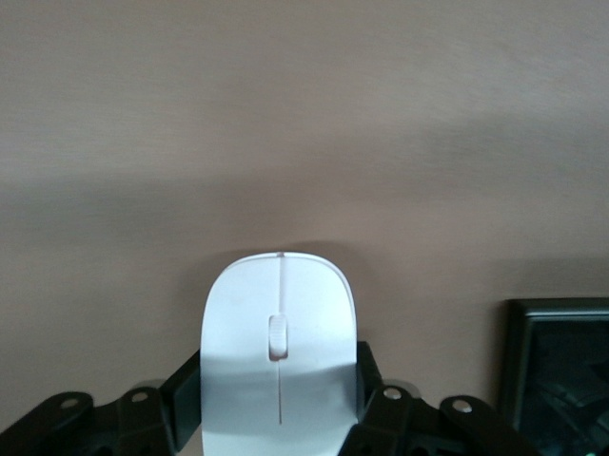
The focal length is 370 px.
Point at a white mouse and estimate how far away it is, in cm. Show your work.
Position in the image: (280, 332)
Edge pixels: (201, 354), (356, 354)
Apparent size = 356 − 201 = 155 px
Physical size ≈ 5.8 cm
Depth = focal length × physical size / apparent size = 370 × 5.8 / 155 = 13.8 cm
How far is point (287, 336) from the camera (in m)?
0.130
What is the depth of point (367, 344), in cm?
15.4
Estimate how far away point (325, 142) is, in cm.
15.1
